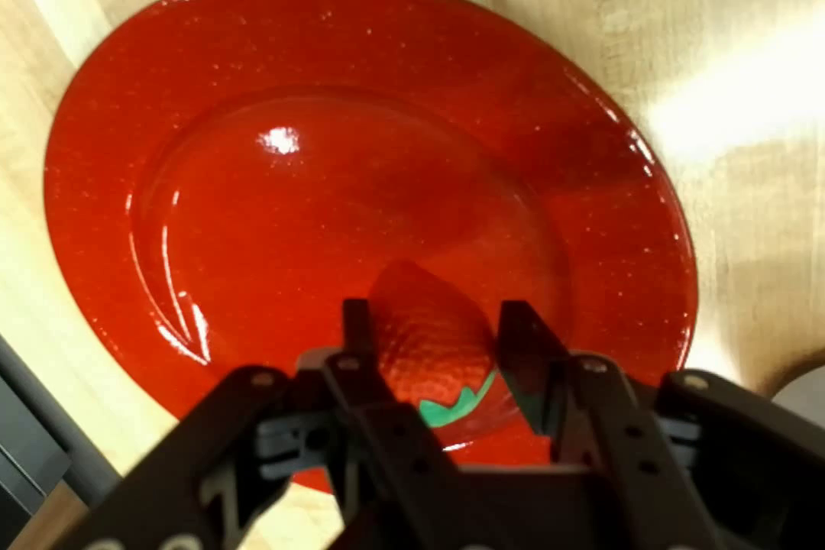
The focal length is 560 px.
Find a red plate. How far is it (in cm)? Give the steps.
Position in the image: (303, 140)
Edge pixels: (47, 217), (664, 174)
Size in pixels = sqrt((664 - 47)^2 + (217 - 174)^2) = 618 px
Real size: about 23.9 cm
Distance from the camera = focal length * real size / size in pixels = 560 * 23.9 / 618 = 21.7 cm
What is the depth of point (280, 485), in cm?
11.9
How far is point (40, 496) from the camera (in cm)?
245.6
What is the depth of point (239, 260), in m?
0.26
